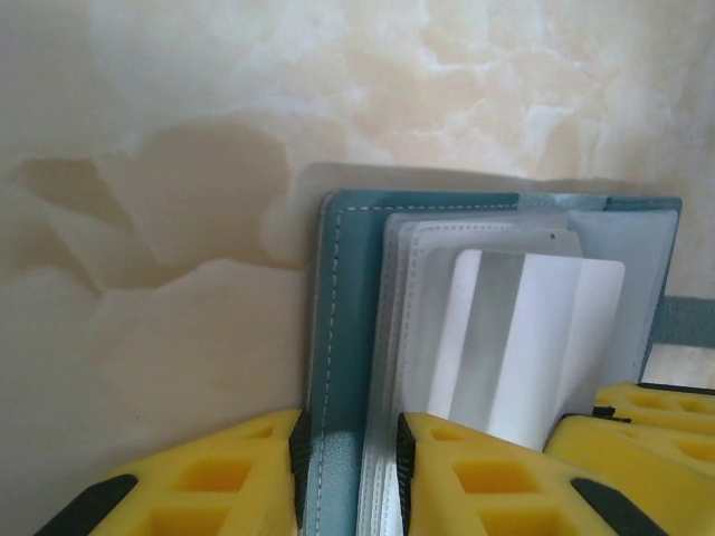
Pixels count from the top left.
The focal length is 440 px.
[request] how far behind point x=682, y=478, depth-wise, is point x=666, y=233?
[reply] Approximately 0.08 m
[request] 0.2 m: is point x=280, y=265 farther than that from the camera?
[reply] No
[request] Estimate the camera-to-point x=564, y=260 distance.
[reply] Approximately 0.12 m
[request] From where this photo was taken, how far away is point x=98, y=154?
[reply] Approximately 0.06 m
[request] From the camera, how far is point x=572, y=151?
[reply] Approximately 0.13 m
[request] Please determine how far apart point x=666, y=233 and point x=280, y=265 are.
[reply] Approximately 0.16 m
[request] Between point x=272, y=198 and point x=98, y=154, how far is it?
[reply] Approximately 0.03 m
